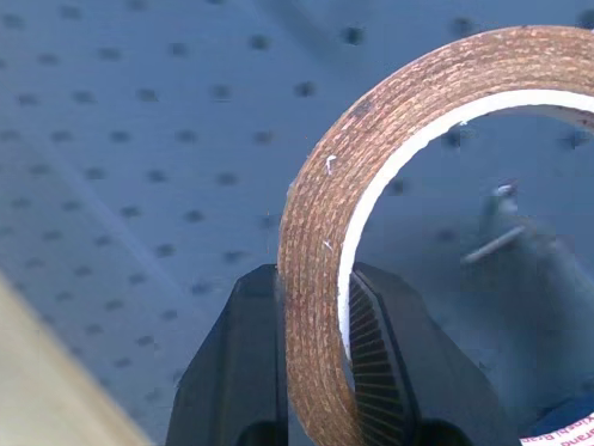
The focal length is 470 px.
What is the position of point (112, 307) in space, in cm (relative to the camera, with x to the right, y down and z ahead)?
(-8.7, 4.0, 21.8)

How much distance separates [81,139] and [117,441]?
0.509 feet

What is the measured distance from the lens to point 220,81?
0.166 m

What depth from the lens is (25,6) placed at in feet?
0.597

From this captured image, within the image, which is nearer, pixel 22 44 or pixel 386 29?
pixel 386 29

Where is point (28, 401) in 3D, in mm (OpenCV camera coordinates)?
(-133, 88, 221)

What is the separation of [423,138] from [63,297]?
0.201m

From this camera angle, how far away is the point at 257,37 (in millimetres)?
158

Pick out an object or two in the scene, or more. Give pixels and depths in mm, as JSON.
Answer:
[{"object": "metal hook", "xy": [496, 240], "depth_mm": 137}]

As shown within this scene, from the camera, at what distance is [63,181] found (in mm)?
202

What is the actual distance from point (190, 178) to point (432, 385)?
0.451 feet

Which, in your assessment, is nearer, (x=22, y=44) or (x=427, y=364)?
(x=427, y=364)

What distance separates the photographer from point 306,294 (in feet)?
0.304

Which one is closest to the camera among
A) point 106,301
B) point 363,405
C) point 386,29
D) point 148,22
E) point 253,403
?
point 253,403

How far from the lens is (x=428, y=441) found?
0.062 metres

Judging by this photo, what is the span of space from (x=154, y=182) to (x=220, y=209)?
3.0cm

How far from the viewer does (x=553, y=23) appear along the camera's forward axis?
133mm

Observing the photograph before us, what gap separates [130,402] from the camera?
235mm
